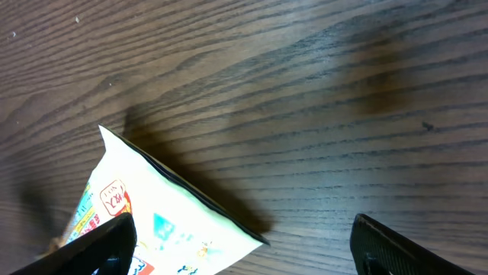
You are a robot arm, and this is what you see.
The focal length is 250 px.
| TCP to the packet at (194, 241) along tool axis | 54mm |
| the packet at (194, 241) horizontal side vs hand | left |
